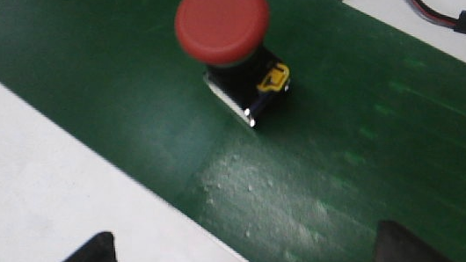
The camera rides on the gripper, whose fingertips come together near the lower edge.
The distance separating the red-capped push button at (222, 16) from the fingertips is 0.093 m.
